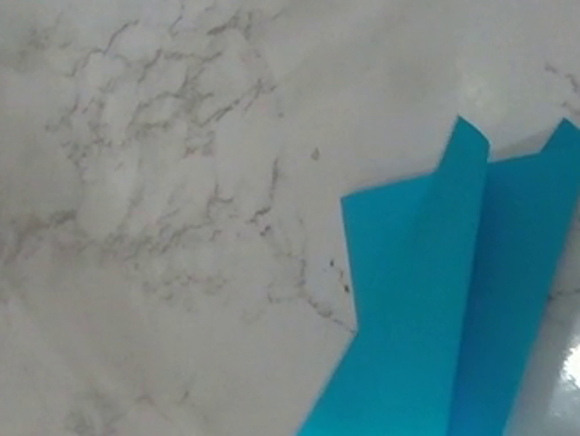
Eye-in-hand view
The segment joining the surface at [90, 269] and the surface at [118, 396] has a length of 0.069 metres.
Looking through the camera, the surface at [456, 424] is about 0.177 metres away.
Ranking the surface at [118, 396] and the surface at [456, 72] by depth, the farther comes out as the surface at [118, 396].
Looking at the surface at [169, 305] and the surface at [90, 269], the camera sits closer to the surface at [169, 305].
